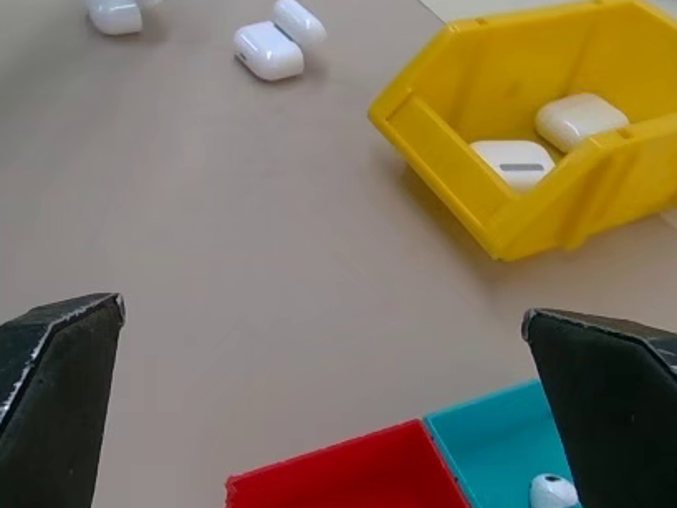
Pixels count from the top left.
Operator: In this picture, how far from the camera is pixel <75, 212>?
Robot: It's about 311 millimetres away.
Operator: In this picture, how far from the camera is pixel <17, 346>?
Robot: It's about 67 millimetres away.
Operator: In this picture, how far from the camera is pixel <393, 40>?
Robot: It's about 475 millimetres away.
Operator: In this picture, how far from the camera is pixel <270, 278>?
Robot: It's about 298 millimetres away.
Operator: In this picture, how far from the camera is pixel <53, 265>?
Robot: It's about 284 millimetres away.
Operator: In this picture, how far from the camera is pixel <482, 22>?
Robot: It's about 350 millimetres away.
